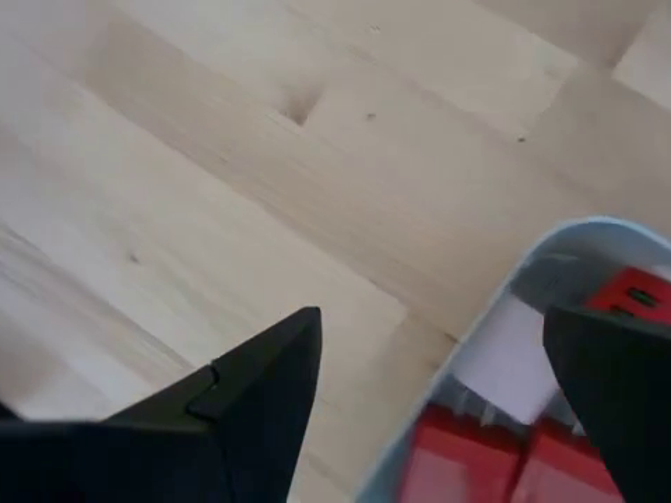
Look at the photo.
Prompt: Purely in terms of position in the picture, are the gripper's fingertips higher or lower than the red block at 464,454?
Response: In the picture, the gripper's fingertips appear higher than the red block at 464,454.

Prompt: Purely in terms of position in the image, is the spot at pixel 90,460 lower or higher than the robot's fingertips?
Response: In the image, the spot at pixel 90,460 appears lower than the robot's fingertips.

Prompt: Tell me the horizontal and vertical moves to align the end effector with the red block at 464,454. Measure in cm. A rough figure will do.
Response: Slide 2 cm to the right and 9 cm down.

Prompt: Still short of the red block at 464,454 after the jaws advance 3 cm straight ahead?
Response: Yes

